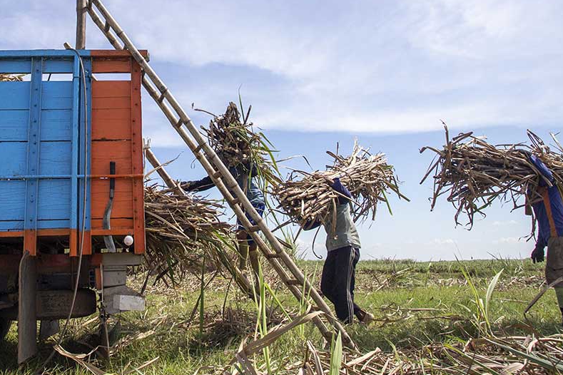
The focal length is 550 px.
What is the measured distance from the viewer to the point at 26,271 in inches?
182

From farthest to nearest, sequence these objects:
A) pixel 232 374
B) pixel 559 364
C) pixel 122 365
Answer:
pixel 122 365, pixel 232 374, pixel 559 364

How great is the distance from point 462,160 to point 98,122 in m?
3.55

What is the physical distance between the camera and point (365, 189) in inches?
235

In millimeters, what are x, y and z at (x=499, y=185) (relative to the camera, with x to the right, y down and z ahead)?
(2259, -18, 5581)

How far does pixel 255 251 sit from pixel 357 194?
49.7 inches

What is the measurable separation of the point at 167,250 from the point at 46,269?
1.04 meters

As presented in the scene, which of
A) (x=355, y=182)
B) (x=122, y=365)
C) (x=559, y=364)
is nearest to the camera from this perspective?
(x=559, y=364)

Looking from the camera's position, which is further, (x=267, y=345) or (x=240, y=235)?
(x=240, y=235)

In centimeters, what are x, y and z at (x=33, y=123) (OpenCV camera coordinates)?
(-207, -53, 468)

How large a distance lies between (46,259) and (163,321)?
162 cm

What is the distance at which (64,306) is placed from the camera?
4.88m

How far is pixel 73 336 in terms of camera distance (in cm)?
571

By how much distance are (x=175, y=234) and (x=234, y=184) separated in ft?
2.28

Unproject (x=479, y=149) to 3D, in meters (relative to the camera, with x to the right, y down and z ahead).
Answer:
(2.11, -0.41, 5.77)

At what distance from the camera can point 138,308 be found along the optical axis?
4.83 metres

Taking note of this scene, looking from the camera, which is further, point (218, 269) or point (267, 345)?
point (218, 269)

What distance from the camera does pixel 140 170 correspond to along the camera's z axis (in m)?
4.65

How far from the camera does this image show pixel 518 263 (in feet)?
37.7

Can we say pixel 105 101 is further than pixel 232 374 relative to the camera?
Yes

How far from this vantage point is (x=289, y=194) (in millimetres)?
5280

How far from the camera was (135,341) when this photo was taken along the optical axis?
17.0 ft

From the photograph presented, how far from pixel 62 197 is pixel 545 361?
3810mm
